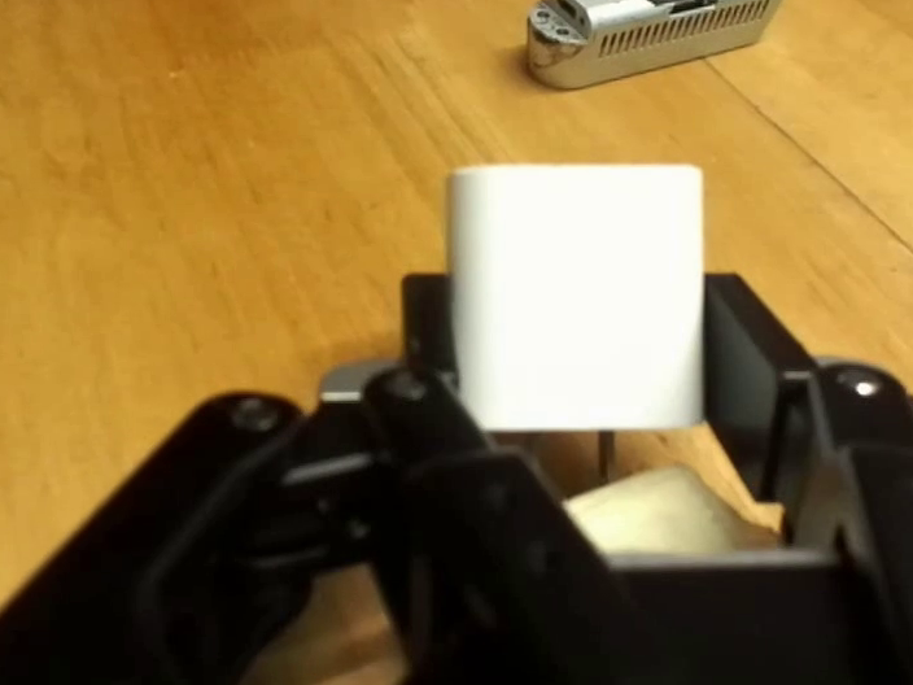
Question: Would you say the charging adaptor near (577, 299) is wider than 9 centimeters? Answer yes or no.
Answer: No.

